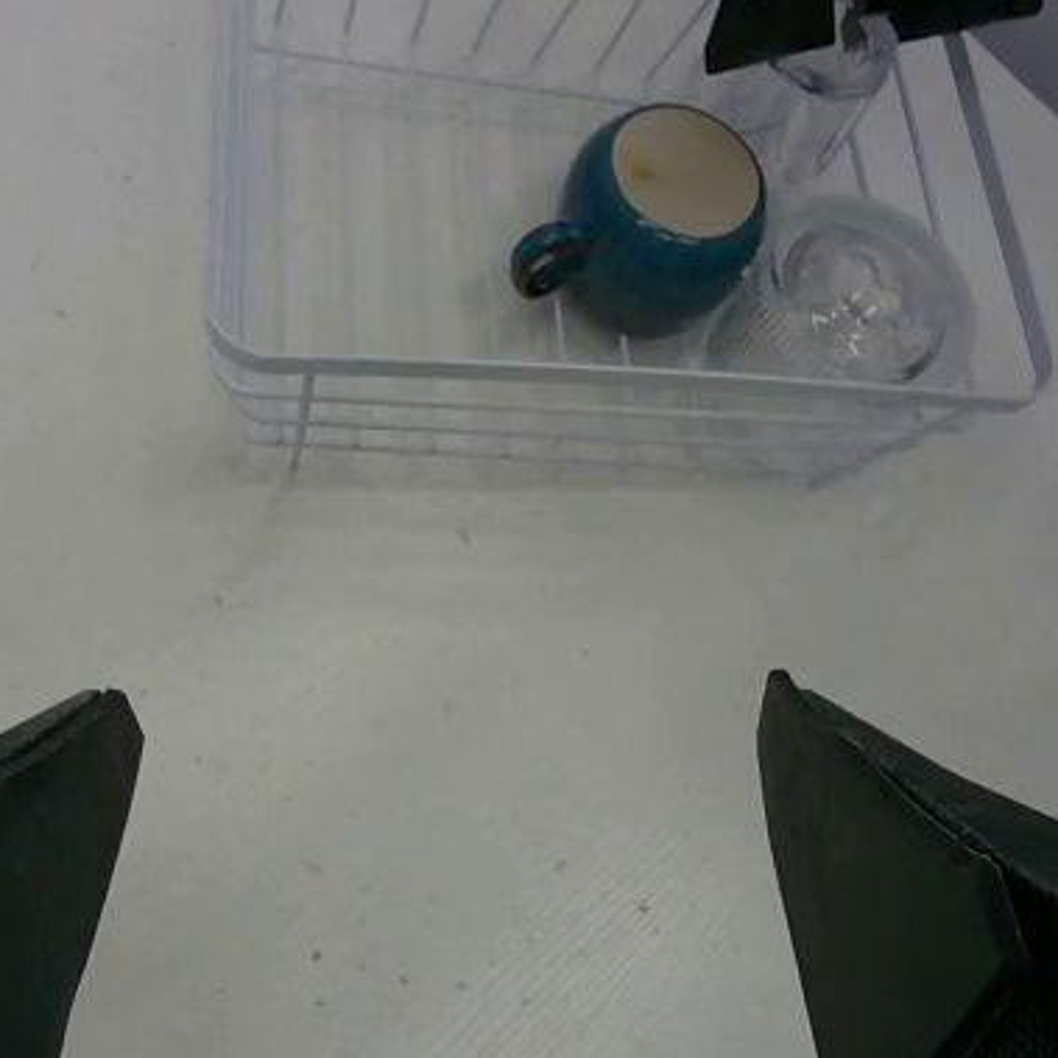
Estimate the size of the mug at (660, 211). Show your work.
Physical span ~ 9.2 cm
Edges: (592, 314), (721, 123)
Span in the image = sqrt((721 - 592)**2 + (314 - 123)**2) = 230 px
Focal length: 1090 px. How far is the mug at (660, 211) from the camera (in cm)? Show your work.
Distance from the camera = focal length * physical span / span in the image = 1090 * 9.2 / 230 = 43.6 cm
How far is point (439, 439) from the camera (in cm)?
45.7
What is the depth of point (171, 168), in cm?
47.0
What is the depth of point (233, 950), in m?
0.372
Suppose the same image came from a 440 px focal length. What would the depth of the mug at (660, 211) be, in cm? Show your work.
Distance from the camera = focal length * physical span / span in the image = 440 * 9.2 / 230 = 17.6 cm
